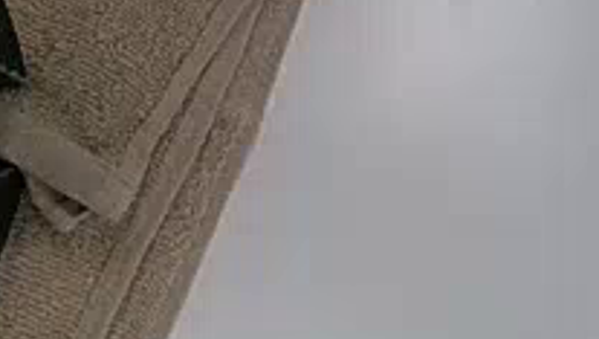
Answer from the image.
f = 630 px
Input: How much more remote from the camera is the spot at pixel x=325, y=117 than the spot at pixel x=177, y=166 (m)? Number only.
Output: 0.045
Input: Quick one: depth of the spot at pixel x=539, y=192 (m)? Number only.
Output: 0.310
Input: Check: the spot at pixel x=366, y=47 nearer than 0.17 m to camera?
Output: No.
